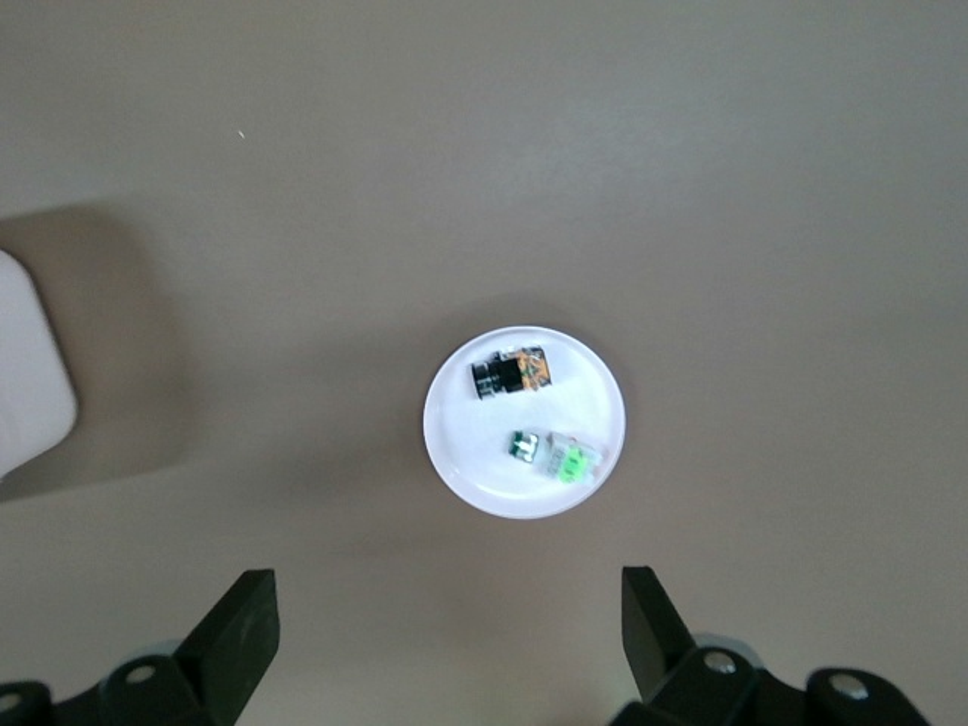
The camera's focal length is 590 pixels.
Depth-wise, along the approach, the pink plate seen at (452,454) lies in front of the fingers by 38.5 cm.
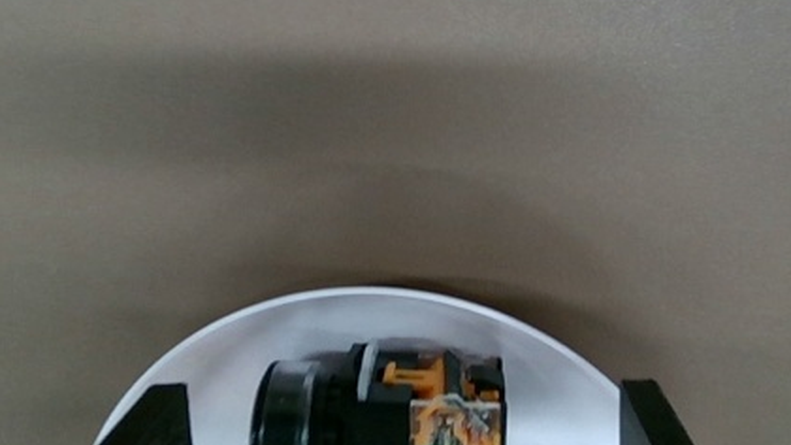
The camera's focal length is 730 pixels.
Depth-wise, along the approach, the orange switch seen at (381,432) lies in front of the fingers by 2.1 cm.
